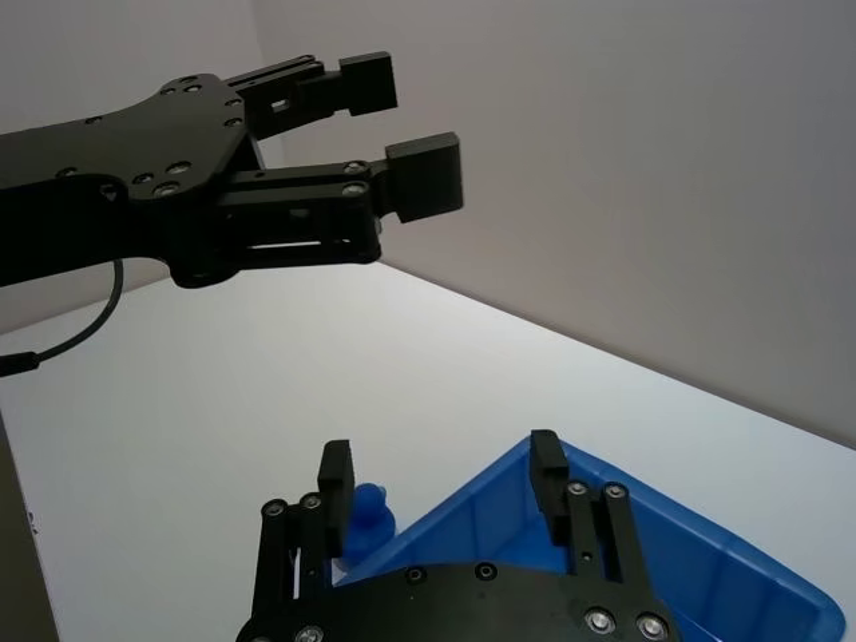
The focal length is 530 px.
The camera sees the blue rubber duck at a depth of 14.1 inches.
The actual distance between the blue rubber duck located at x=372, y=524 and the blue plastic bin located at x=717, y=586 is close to 8.2 inches.
